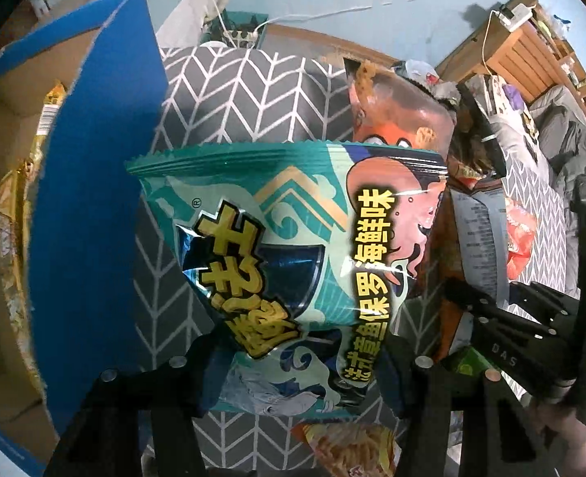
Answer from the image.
Question: Find the depth of the orange puffed-snack bag @ x=399, y=107.
Answer: I'd estimate 0.126m.

Question: What's the distance to the teal foil seafood-snack bag @ x=301, y=258 from the camera position?
Answer: Somewhere near 0.076m.

Question: How far from the camera would you say the blue cardboard box @ x=97, y=201 is?
Answer: Roughly 0.097m.

Question: Could you estimate how far the grey chevron-patterned cloth @ x=236, y=91 is from the camera?
Answer: The grey chevron-patterned cloth @ x=236, y=91 sits about 0.183m away.

Question: camera to the surface at x=231, y=419 distance pls
Answer: Its depth is about 0.153m.

Question: How far away from the viewer does the surface at x=289, y=84 sit?
Answer: 0.192m from the camera.

